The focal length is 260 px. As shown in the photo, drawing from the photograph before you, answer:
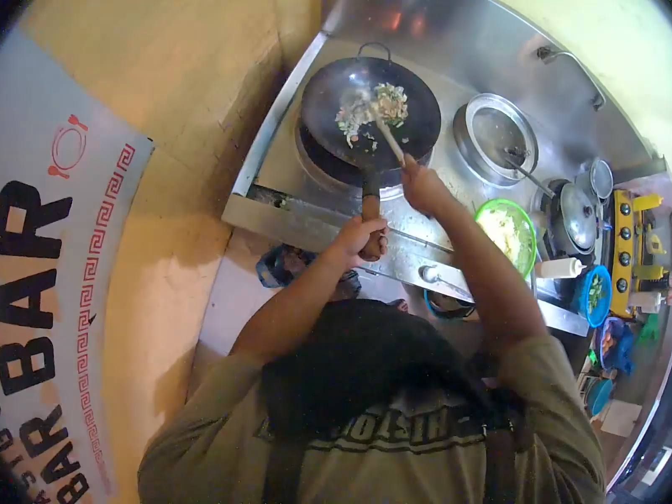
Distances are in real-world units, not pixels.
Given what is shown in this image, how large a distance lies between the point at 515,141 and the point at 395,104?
0.446 m

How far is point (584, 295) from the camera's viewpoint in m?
0.603

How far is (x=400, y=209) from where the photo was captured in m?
0.690

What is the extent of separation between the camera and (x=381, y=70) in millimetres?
596

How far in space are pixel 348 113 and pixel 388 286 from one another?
99.3 cm

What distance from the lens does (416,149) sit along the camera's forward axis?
1.995 ft

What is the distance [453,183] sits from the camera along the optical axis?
0.688m

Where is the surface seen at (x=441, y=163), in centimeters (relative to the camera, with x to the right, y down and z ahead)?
(31.7, -27.0, 71.1)

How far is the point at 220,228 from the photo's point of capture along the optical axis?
3.689 ft

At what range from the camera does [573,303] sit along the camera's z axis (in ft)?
2.150

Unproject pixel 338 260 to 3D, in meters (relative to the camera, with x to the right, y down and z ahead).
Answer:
(0.004, 0.015, 0.455)

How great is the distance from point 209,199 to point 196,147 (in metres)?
0.242

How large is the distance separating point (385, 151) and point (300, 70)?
37.9cm

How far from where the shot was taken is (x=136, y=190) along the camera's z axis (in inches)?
20.14

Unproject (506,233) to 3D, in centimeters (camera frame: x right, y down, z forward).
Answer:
(47.2, -5.1, 61.1)

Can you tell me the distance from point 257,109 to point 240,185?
0.564 metres

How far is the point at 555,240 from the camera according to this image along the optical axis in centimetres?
63.6
